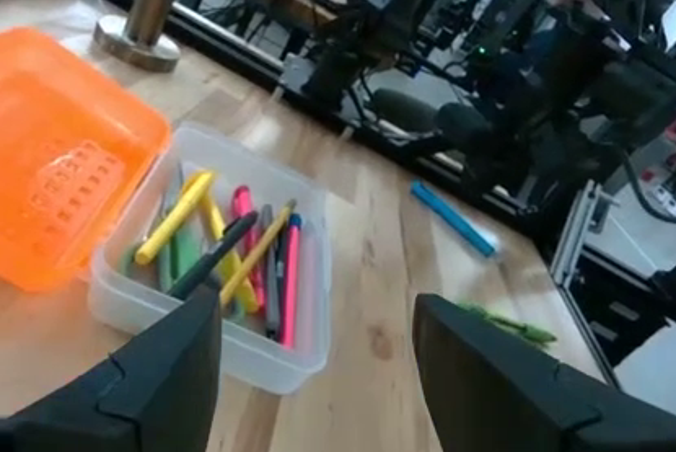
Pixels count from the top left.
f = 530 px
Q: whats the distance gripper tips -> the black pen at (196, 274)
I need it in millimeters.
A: 205mm
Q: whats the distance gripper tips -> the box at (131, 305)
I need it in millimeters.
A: 167mm
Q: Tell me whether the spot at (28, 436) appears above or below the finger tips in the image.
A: below
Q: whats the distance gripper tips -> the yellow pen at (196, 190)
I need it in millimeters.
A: 286mm
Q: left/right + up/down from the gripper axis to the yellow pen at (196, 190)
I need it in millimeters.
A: left 70mm and down 48mm
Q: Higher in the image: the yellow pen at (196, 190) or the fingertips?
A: the yellow pen at (196, 190)
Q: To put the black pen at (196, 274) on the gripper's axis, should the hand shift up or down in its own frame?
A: down
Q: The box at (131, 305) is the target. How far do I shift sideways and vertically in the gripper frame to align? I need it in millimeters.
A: left 81mm and down 66mm
